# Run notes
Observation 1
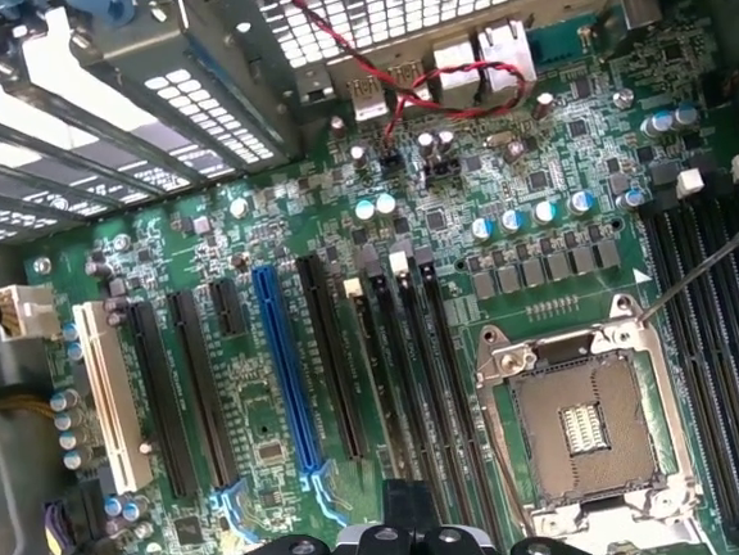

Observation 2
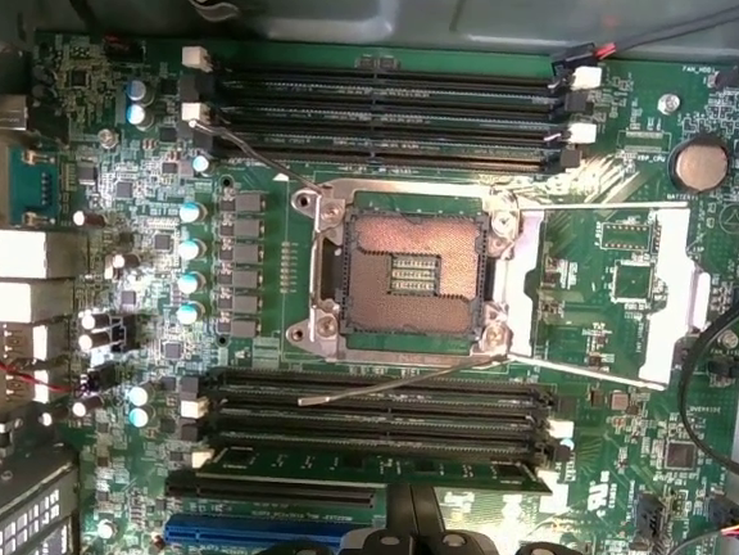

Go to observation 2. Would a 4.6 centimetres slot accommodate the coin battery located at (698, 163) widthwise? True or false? true
